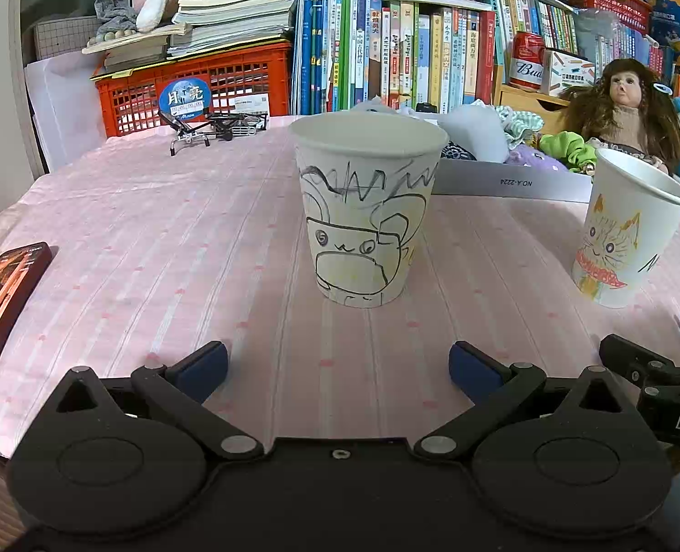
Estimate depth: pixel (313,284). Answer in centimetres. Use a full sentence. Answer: The image puts pixel (313,284) at a depth of 19.9 centimetres.
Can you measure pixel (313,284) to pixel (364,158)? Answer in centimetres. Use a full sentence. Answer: Measured in 3D, the distance from pixel (313,284) to pixel (364,158) is 9.2 centimetres.
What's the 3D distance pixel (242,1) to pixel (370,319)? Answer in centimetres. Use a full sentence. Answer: The vector from pixel (242,1) to pixel (370,319) has a length of 53.5 centimetres.
